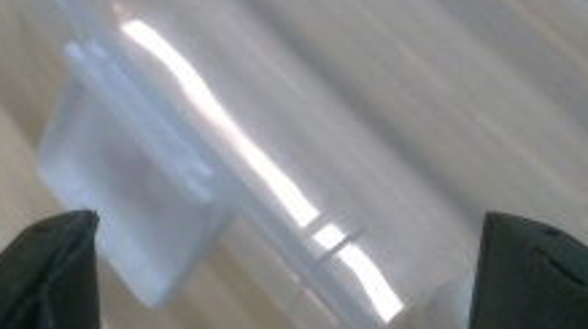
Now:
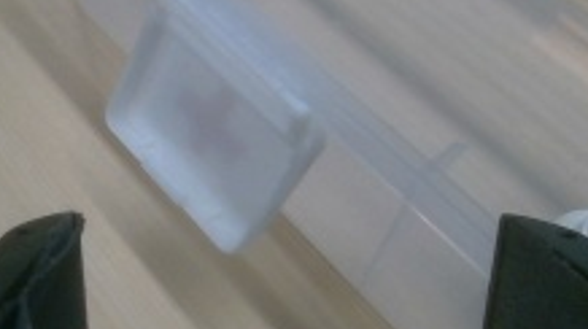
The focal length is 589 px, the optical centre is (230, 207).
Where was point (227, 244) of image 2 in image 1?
[150, 297]
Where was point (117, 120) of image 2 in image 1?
[46, 165]
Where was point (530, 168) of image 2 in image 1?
[462, 195]
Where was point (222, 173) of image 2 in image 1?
[144, 230]
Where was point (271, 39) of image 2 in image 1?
[178, 121]
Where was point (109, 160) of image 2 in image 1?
hidden
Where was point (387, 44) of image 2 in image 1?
[331, 62]
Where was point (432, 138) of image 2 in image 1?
[370, 164]
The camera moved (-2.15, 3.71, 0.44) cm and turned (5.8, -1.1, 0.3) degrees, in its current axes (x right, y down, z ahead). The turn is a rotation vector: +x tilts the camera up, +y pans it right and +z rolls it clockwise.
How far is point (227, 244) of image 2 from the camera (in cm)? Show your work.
Match in image 1: (150, 297)
Lens distortion: small
Corrected for the turn = (150, 297) rotated by (-5.8, 1.1, -0.3) degrees = (161, 359)
Parallax in y = 359 - 244 = 115 px
Pixels from centre = 359 - 207 = 152 px
Depth = (focal length × move down - pixels from centre × move ahead) / parallax = (589 × 3.71 - 152 × 0.44) / 115 = (2185.19 - 66.88) / 115 = 2118.31 / 115 = 18.4 cm
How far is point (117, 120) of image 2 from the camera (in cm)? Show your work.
Match in image 1: (46, 165)
Lens distortion: small
Corrected for the turn = (46, 165) rotated by (-5.8, 1.1, -0.3) degrees = (59, 226)
Parallax in y = 226 - 120 = 106 px
Pixels from centre = 226 - 207 = 19 px
Depth = (focal length × move down - pixels from centre × move ahead) / parallax = (589 × 3.71 - 19 × 0.44) / 106 = (2185.19 - 8.36) / 106 = 2176.83 / 106 = 20.5 cm
